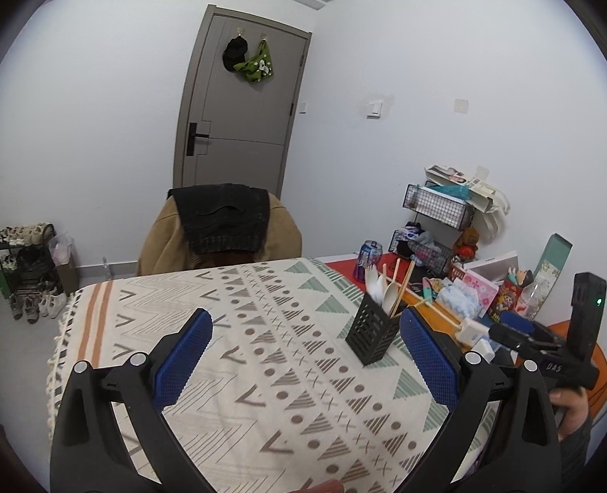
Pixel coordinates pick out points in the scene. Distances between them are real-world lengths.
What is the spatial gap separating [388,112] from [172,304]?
1.206 metres

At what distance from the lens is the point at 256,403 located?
0.285 metres

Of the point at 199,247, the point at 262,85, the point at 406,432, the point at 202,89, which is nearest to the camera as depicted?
the point at 406,432

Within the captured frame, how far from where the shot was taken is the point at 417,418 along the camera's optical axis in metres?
0.279

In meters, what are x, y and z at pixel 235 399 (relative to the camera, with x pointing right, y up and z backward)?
(-0.100, -0.223, -0.282)

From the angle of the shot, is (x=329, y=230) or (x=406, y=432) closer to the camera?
(x=406, y=432)

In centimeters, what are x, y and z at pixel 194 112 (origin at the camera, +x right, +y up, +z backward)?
(-73.9, 90.3, -129.6)

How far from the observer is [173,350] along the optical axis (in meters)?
0.073

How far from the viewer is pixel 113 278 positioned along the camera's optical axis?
1404 millimetres

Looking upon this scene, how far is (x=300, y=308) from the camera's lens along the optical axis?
505mm

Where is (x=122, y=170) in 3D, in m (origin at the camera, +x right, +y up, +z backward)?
(-1.216, 0.503, -1.188)

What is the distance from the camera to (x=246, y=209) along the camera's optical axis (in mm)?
704

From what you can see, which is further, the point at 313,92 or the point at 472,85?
the point at 313,92

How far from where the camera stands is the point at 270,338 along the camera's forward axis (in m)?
0.409

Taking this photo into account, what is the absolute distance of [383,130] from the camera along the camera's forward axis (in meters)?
1.051

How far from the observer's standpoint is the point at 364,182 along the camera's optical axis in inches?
47.70

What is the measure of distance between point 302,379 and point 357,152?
1.186m

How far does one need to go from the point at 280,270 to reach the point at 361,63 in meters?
1.291

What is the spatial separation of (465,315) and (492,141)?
2.135 ft

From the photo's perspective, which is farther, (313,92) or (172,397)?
(313,92)

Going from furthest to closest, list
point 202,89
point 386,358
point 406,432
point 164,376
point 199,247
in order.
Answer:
point 202,89 → point 199,247 → point 386,358 → point 406,432 → point 164,376

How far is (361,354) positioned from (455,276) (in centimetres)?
53.4

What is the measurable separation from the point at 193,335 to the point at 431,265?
0.871 m
